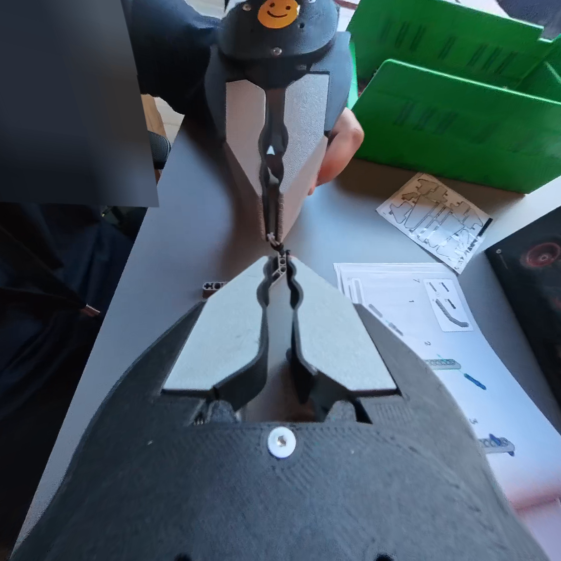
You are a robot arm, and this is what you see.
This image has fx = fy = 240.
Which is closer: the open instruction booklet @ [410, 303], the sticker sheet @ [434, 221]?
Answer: The open instruction booklet
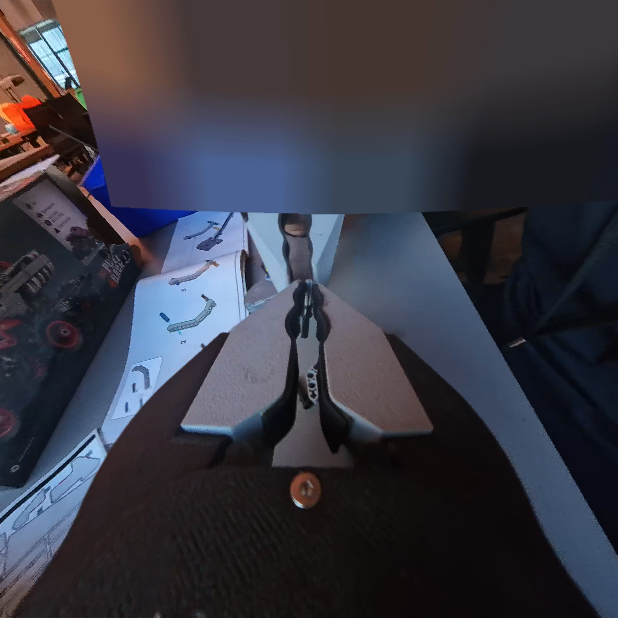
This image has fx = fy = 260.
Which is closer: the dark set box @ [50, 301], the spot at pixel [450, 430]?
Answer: The spot at pixel [450, 430]
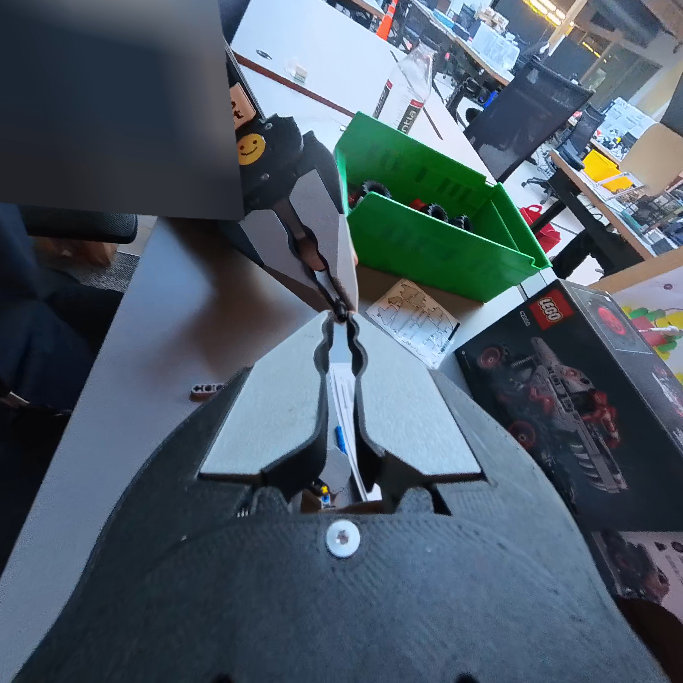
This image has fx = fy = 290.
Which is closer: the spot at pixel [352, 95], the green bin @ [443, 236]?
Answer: The green bin @ [443, 236]
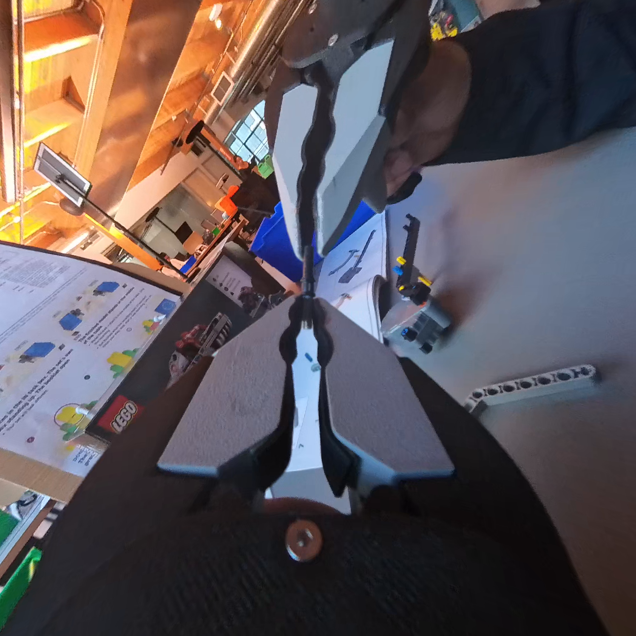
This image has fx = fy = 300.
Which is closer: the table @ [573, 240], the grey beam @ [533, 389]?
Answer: The grey beam
